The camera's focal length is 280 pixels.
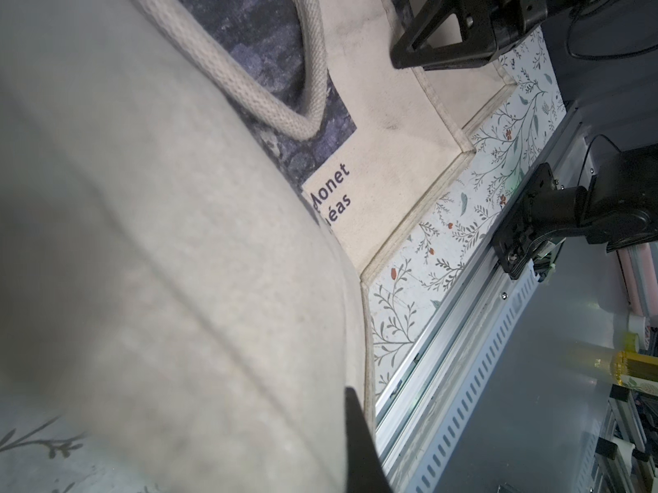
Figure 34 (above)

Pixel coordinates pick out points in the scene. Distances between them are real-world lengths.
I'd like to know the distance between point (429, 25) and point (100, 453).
Approximately 34.0 cm.
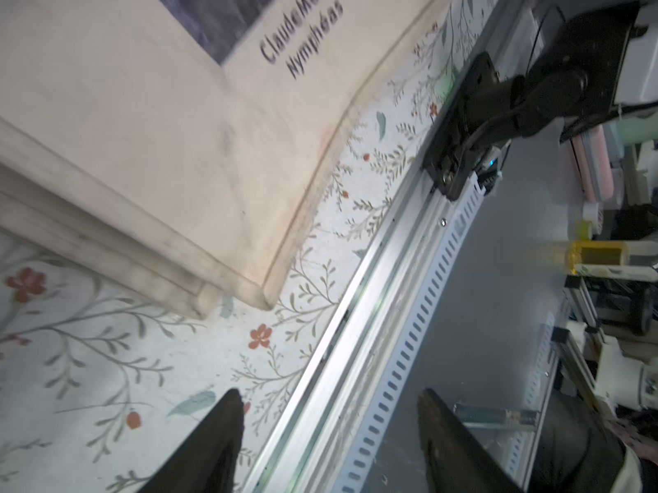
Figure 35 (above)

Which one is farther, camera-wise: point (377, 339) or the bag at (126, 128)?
Point (377, 339).
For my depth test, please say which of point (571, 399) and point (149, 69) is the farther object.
Point (571, 399).
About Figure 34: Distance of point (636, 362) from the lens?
Approximately 57.8 cm.
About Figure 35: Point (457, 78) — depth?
Approximately 34.9 cm.
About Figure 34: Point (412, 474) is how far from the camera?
Approximately 27.7 cm.
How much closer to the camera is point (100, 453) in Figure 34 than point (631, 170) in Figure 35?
72.9 cm.
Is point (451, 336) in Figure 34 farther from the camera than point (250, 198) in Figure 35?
Yes.
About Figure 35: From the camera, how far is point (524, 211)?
Approximately 46.8 cm.
